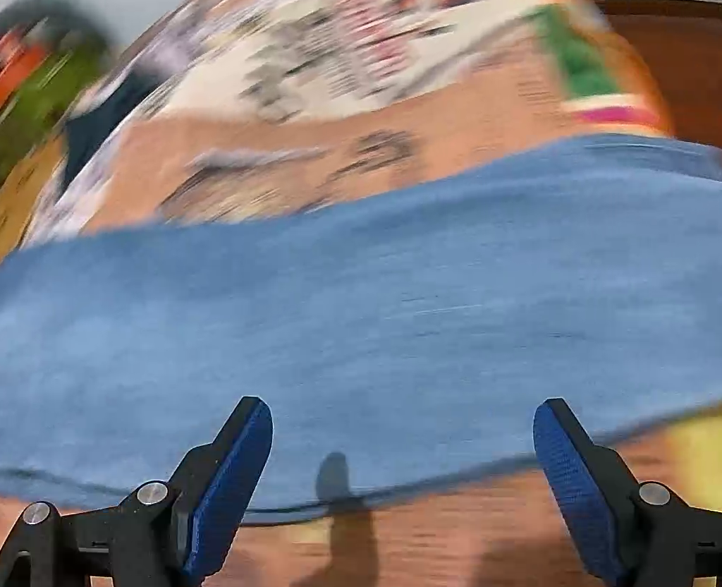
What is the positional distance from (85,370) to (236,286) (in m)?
0.105

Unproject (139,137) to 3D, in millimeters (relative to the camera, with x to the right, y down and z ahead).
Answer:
(-224, -155, 378)

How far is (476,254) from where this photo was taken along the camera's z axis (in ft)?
0.582

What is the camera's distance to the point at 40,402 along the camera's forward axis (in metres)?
0.197

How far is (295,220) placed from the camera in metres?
0.237

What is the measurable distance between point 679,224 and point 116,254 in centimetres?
32.7

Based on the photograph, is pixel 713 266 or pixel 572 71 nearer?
pixel 713 266

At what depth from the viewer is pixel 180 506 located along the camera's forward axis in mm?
70

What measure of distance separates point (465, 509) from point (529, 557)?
1.06 inches

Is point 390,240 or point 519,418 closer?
point 519,418

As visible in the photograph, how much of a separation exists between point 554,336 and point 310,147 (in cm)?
28.0

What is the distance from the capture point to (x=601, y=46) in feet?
0.863

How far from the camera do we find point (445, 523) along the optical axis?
0.412ft

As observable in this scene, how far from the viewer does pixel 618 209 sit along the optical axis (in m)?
0.168

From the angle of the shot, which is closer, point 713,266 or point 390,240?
point 713,266

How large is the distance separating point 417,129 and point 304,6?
0.392 m

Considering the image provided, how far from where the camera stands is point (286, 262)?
0.222 meters

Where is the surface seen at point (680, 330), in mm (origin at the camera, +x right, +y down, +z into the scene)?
(119, 14, 131)

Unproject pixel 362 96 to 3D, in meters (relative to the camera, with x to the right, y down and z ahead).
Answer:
(-0.002, -0.186, 0.383)

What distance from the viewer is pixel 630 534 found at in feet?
0.188

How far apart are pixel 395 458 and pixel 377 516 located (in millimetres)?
21

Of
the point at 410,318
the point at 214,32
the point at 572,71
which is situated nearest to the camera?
the point at 410,318

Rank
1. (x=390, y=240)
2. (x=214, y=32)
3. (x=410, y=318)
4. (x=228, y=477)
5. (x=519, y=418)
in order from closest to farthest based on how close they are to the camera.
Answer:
(x=228, y=477) → (x=519, y=418) → (x=410, y=318) → (x=390, y=240) → (x=214, y=32)
